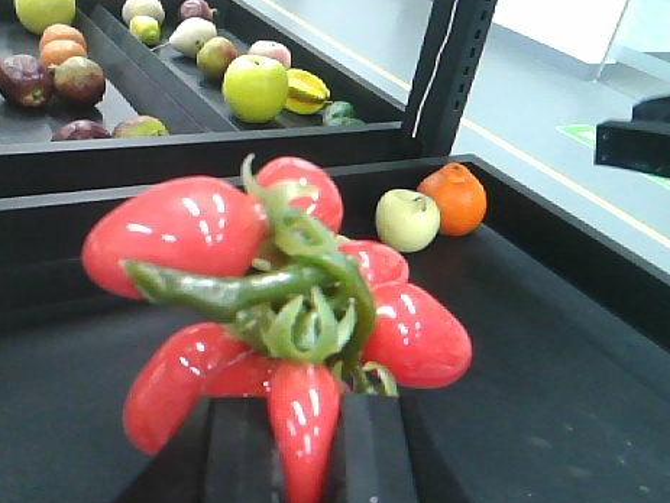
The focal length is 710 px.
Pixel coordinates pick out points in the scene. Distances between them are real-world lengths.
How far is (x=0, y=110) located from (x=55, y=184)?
29.0 centimetres

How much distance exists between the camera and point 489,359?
76.5cm

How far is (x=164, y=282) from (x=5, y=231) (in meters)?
0.666

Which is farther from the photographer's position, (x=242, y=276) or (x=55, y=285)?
(x=55, y=285)

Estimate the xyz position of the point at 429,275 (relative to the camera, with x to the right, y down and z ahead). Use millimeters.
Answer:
(117, 30, 893)

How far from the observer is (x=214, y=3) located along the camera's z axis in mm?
1591

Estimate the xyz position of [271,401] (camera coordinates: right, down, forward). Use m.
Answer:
(-0.010, 0.023, 0.109)

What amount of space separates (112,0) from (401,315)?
4.900 ft

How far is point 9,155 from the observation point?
789 millimetres

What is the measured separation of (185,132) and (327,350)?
0.950m

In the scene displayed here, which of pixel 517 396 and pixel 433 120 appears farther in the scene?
pixel 433 120

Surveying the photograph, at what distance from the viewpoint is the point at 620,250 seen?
89.4cm

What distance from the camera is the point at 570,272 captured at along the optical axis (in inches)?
37.06

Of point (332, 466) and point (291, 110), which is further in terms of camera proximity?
point (291, 110)

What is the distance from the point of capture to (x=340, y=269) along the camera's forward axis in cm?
13.1

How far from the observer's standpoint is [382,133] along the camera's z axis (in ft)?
3.571

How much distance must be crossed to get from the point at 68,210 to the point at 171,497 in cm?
70.8

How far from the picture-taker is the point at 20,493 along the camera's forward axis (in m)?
0.514

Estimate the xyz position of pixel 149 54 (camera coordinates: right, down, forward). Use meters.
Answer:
(-0.324, -0.346, 1.239)

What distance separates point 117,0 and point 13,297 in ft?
3.158

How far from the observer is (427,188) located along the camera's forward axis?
37.99 inches

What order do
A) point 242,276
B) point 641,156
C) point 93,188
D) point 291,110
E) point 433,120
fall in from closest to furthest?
point 242,276 → point 641,156 → point 93,188 → point 433,120 → point 291,110

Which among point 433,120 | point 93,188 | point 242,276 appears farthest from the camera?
point 433,120
